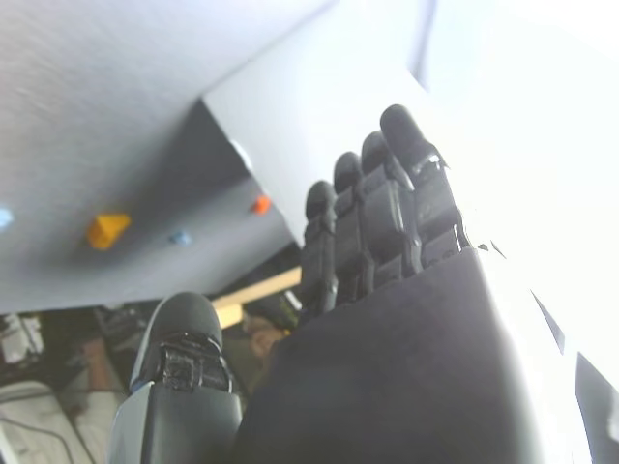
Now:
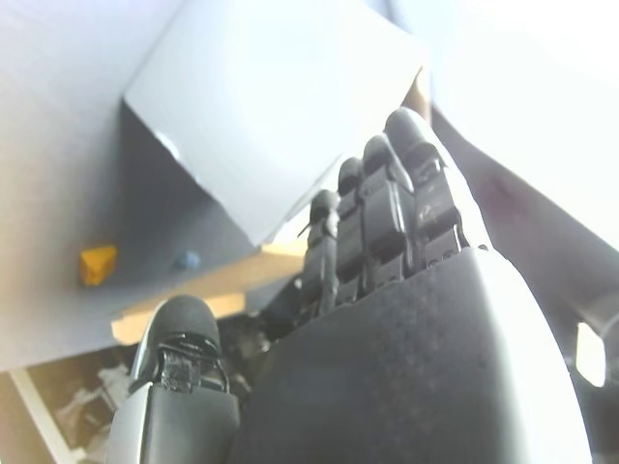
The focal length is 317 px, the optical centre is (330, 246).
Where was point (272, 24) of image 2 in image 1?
[357, 85]
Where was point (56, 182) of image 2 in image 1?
[112, 152]
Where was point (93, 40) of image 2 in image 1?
[202, 46]
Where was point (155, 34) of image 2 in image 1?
[249, 53]
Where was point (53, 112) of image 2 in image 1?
[141, 95]
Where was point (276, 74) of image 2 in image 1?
[353, 128]
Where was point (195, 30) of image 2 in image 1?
[288, 64]
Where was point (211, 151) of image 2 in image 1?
[283, 172]
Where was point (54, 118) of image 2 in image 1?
[139, 100]
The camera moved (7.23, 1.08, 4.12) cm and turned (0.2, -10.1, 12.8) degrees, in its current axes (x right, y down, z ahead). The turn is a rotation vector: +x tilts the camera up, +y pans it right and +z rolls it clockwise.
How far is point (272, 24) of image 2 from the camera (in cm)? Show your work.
In image 1: (357, 85)
Lens distortion: small
Corrected for the turn = (357, 85) rotated by (-0.2, 10.1, -12.8) degrees = (377, 75)
Shift in x = 377 - 272 = 105 px
Pixels from centre = 377 - 330 = 47 px
Depth = (focal length · move right - pixels from centre · move ahead) / shift = (317 · 7.23 - 47 · 4.12) / 105 = (2291.91 - 193.64) / 105 = 2098.27 / 105 = 20.0 cm
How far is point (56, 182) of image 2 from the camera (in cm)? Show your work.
In image 1: (112, 152)
Lens distortion: small
Corrected for the turn = (112, 152) rotated by (-0.2, 10.1, -12.8) degrees = (173, 202)
Shift in x = 173 - 56 = 117 px
Pixels from centre = 173 - 330 = -157 px
Depth = (focal length · move right - pixels from centre · move ahead) / shift = (317 · 7.23 - (-157) · 4.12) / 117 = (2291.91 - (-646.84)) / 117 = 2938.75 / 117 = 25.1 cm
